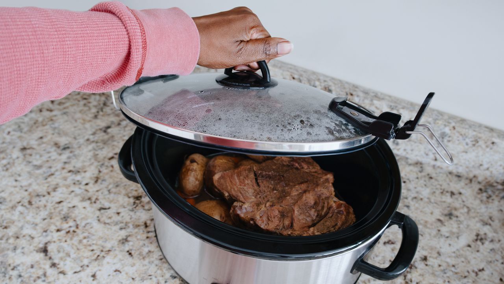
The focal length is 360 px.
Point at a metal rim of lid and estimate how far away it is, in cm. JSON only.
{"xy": [251, 143], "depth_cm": 38.4}
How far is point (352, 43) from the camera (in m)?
0.711
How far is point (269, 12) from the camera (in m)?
0.752
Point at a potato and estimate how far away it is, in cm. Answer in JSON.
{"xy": [192, 174], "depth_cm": 57.8}
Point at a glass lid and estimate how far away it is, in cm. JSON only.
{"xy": [242, 113], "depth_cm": 42.1}
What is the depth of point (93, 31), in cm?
38.5
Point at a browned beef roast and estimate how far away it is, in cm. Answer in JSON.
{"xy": [284, 197], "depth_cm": 51.7}
